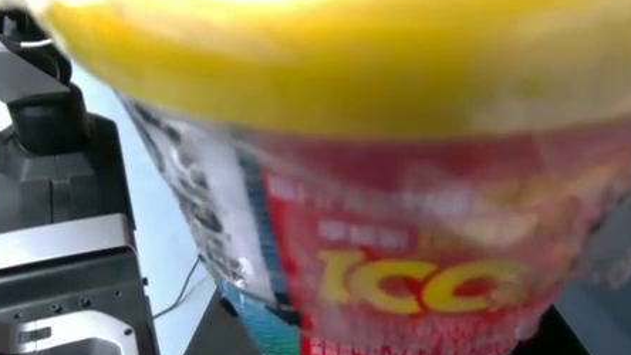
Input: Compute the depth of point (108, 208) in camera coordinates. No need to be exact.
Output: 527 mm
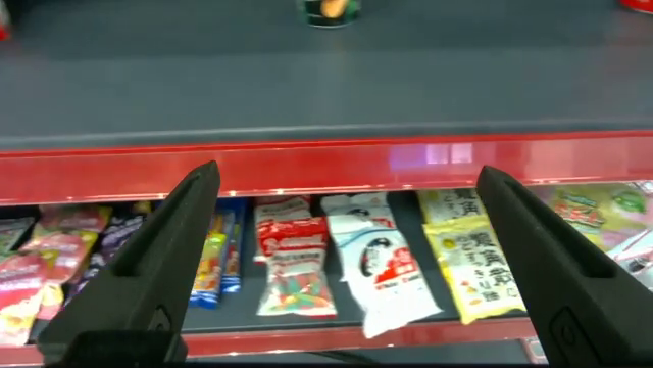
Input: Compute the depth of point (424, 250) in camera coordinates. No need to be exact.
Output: 605 mm
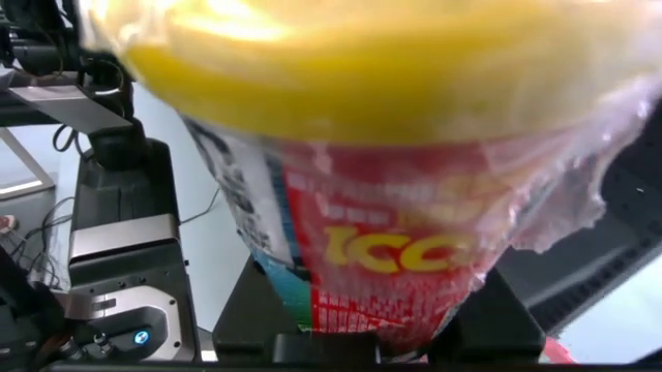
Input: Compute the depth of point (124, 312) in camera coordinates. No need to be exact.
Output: 404 mm
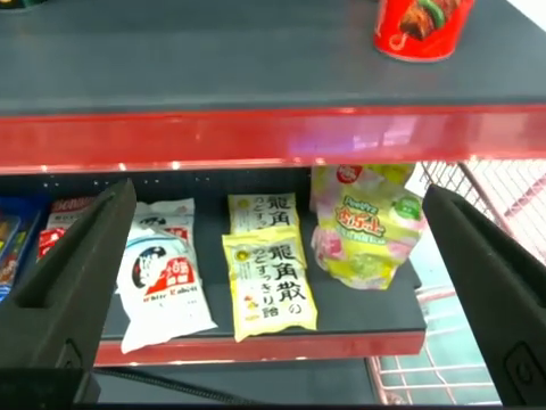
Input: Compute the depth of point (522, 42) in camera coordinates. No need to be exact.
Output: 322 mm
